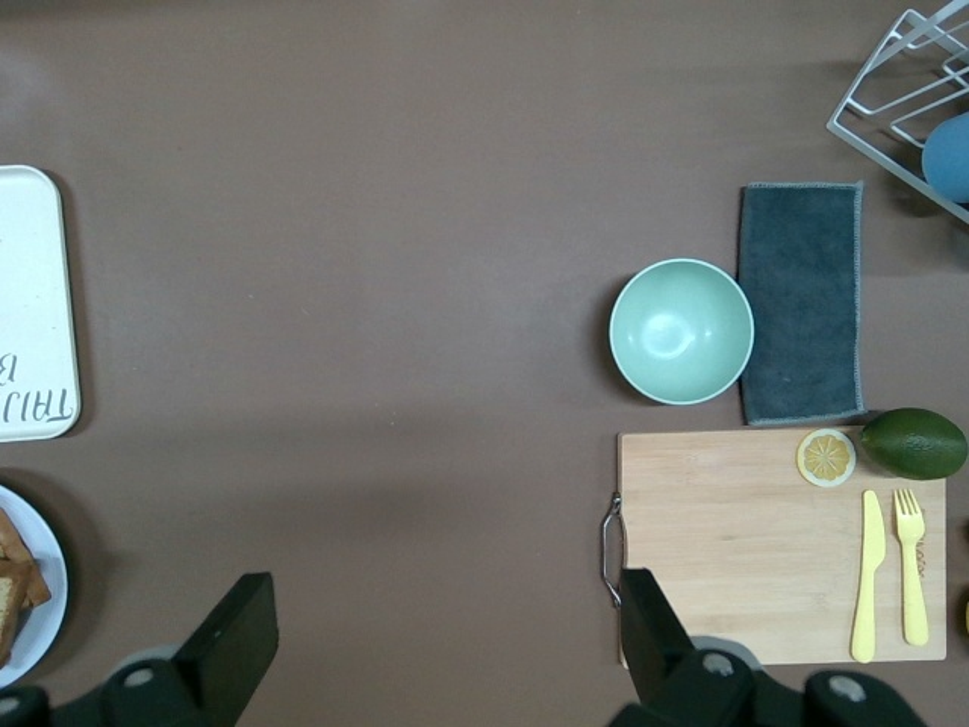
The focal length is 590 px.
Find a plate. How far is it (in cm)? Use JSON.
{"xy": [41, 621], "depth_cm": 54.5}
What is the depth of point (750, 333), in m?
0.54
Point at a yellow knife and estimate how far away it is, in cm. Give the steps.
Pixel: (872, 541)
Edge pixels: (862, 662), (876, 499)
Size in pixels = √((876 − 862)² + (662 − 499)²) = 164 px
Real size ≈ 16.4 cm
Distance from the camera = focal length × real size / size in pixels = 590 × 16.4 / 164 = 59.0 cm
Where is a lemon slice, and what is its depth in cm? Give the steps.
Pixel: (825, 453)
Edge pixels: (797, 458), (856, 458)
Size in pixels = 856 − 797 = 59 px
Real size ≈ 6.0 cm
Distance from the camera = focal length × real size / size in pixels = 590 × 6.0 / 59 = 60.0 cm
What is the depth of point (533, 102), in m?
0.58
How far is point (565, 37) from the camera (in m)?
0.58
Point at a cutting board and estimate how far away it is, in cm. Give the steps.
Pixel: (751, 549)
Edge pixels: (782, 429), (782, 662)
Size in pixels = 662 − 429 = 233 px
Real size ≈ 23.3 cm
Distance from the camera = focal length × real size / size in pixels = 590 × 23.3 / 233 = 59.0 cm
